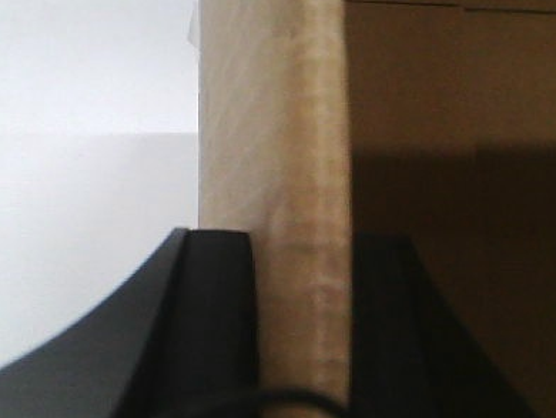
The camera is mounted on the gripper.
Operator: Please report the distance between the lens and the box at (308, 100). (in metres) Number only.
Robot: 0.09
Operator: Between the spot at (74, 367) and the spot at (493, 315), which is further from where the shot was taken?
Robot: spot at (493, 315)
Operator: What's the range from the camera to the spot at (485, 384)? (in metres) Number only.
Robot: 0.08
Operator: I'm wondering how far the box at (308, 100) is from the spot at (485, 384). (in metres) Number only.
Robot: 0.04
